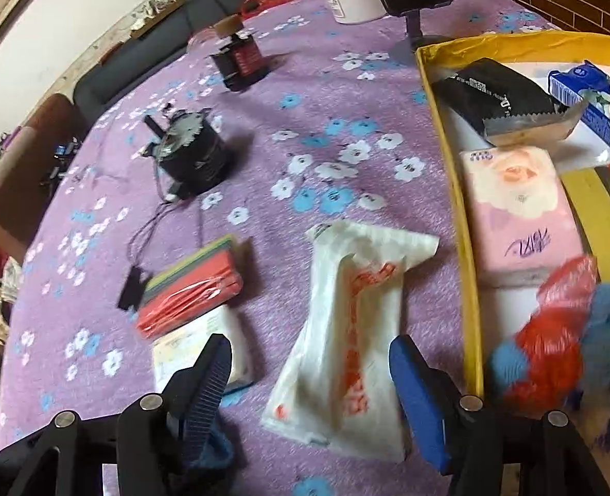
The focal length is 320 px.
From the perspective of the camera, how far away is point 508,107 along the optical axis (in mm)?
126

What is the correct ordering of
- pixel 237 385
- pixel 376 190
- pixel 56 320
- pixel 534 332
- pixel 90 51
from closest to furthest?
pixel 534 332
pixel 237 385
pixel 376 190
pixel 56 320
pixel 90 51

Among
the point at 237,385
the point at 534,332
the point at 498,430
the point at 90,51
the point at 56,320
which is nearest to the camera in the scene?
the point at 498,430

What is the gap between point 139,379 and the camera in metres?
0.193

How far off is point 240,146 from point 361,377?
23.2 cm

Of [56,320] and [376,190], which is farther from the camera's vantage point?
[56,320]

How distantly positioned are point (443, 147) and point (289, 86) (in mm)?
225

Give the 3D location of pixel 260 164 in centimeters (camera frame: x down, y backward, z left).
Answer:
(-7.0, -25.8, 3.8)

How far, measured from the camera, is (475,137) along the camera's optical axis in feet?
0.577

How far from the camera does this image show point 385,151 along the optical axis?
0.212m

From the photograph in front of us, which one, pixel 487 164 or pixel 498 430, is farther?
pixel 487 164

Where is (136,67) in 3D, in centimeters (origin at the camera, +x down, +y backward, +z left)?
(-89.2, -121.2, 82.8)

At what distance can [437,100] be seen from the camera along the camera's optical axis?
0.668 ft

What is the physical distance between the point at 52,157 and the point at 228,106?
5.109 ft

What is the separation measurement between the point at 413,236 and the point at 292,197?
0.103 metres

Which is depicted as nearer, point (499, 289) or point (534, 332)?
point (534, 332)

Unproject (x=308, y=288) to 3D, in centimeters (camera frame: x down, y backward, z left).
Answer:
(2.3, -18.1, -0.2)

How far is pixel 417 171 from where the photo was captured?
19.3 cm

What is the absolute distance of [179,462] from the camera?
60mm

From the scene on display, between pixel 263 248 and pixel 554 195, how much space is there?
0.176 meters

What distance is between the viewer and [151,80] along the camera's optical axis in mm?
630

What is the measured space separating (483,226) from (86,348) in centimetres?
32.4

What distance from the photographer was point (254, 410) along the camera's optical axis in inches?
6.06
